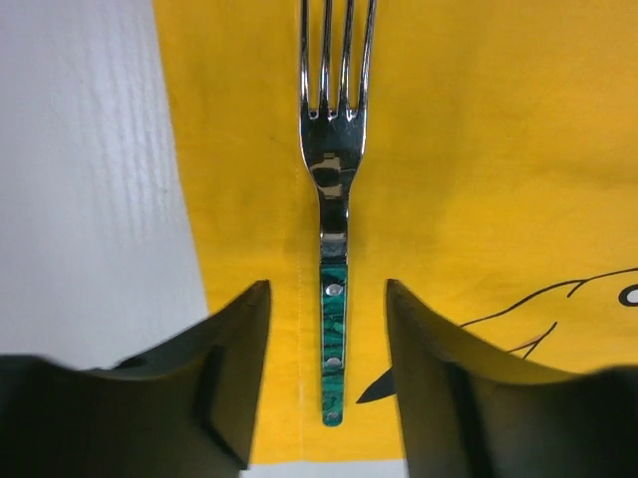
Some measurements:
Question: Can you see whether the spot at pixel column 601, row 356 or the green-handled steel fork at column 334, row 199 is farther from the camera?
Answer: Looks like the spot at pixel column 601, row 356.

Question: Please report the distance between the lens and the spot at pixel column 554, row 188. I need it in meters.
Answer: Approximately 0.157 meters.

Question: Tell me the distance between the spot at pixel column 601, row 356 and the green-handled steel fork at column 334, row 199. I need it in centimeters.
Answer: roughly 17.5 centimeters

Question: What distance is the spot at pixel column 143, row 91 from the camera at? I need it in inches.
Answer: Close to 5.3 inches.

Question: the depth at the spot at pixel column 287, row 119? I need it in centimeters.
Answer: About 14.1 centimeters.

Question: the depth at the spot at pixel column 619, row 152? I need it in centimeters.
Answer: It's 15.1 centimeters away.

